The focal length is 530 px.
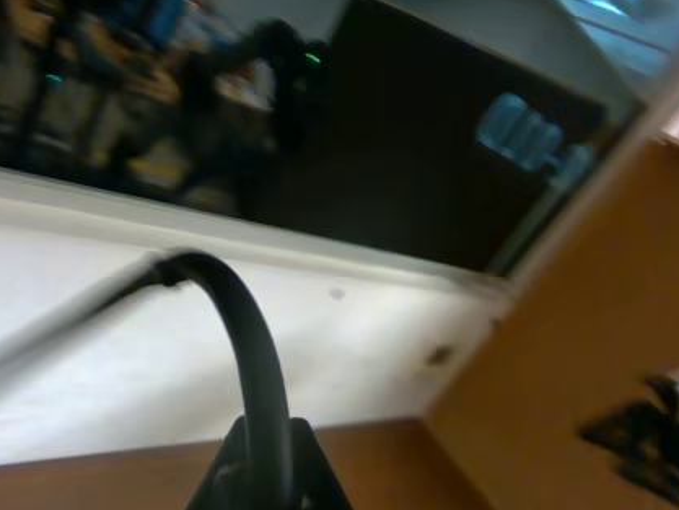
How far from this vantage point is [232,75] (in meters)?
0.555

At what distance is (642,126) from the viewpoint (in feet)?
3.633

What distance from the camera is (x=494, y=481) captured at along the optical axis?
1207 mm

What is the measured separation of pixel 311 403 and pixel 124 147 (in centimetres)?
62.2

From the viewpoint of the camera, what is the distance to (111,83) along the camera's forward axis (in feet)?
1.599

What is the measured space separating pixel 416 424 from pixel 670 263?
63.5 cm

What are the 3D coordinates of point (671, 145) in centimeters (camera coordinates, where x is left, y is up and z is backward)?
(-62.5, 20.7, -107.1)

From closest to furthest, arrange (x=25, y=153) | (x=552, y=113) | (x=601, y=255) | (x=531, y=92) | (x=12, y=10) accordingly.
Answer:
(x=12, y=10), (x=25, y=153), (x=531, y=92), (x=552, y=113), (x=601, y=255)

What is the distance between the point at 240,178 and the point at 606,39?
0.659 m

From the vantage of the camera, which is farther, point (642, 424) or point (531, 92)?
point (531, 92)

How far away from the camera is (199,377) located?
74.1cm

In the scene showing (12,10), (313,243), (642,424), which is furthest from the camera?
(313,243)

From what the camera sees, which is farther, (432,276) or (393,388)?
(393,388)

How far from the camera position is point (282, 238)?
720mm

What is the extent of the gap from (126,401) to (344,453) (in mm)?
509

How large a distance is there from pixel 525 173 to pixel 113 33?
0.768 meters

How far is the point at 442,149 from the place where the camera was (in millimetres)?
828

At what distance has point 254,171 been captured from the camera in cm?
65.1

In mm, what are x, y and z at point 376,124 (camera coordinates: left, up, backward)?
(-48, 174, -718)

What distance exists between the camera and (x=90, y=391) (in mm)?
634

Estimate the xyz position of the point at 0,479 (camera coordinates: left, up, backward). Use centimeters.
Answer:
(42.4, -28.2, -61.3)

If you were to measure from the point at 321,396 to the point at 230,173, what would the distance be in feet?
1.715

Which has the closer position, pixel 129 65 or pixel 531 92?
pixel 129 65
